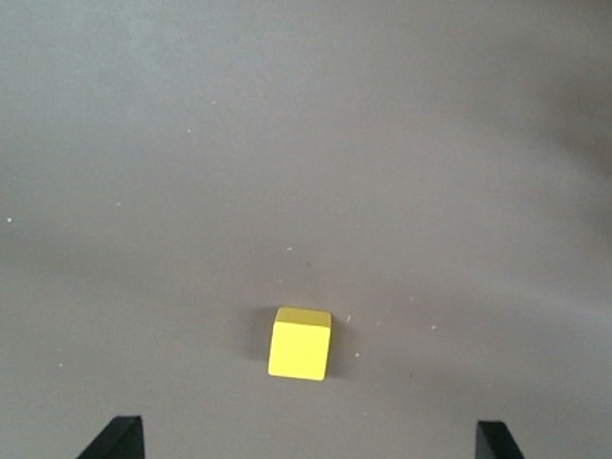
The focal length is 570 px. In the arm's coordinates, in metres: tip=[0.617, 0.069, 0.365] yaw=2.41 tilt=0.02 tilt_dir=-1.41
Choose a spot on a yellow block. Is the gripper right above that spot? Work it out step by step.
Yellow block: pixel (301, 329)
Going straight down, the gripper lands at: (343, 251)
Gap right in the image ≈ -0.037 m
Gap up in the image ≈ -0.062 m
Image right, in the arm's axes = (cos(yaw), sin(yaw)) = (cos(2.41), sin(2.41)) = (-0.744, 0.668)
Image up, in the arm's axes = (-sin(yaw), cos(yaw)) = (-0.668, -0.744)
Move = gap right · image right + gap up · image up = -0.037 · (-0.744, 0.668) + (-0.062) · (-0.668, -0.744) = (0.069, 0.021) m
Goal = tip + move = (0.617, 0.069) + (0.069, 0.021) = (0.686, 0.090) m
Distance to move = √(0.069² + 0.021²) = 0.072 m
Lined up (within 0.02 m)? 0.072 ≥ 0.02, so no
